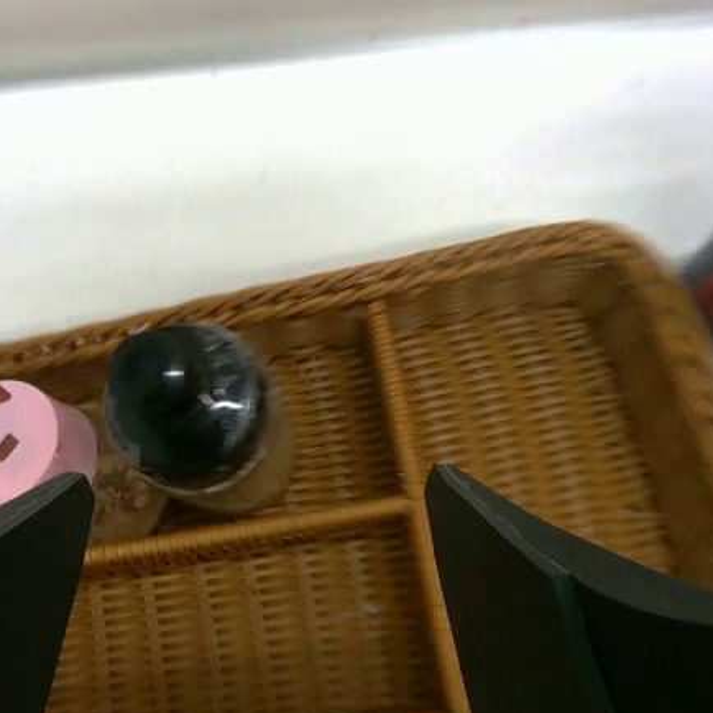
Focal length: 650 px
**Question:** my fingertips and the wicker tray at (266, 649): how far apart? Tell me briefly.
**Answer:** 17.7 centimeters in a straight line.

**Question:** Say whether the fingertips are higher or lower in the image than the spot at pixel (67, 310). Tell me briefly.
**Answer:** In the image, the fingertips appear lower than the spot at pixel (67, 310).

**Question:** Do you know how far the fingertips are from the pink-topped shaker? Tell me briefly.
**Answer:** The fingertips are 12.0 centimeters from the pink-topped shaker.

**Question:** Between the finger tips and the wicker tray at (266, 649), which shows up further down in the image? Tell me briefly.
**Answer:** In the image, the wicker tray at (266, 649) appears further down.

